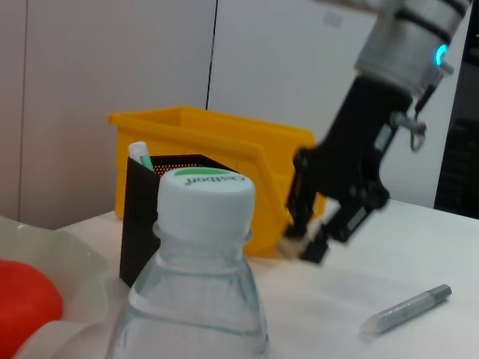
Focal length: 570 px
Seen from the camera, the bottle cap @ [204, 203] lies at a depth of 176 mm.
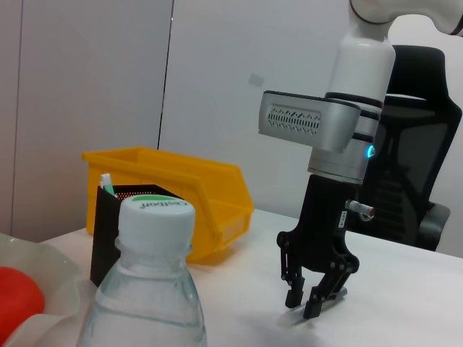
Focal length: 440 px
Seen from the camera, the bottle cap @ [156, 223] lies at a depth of 174 mm.
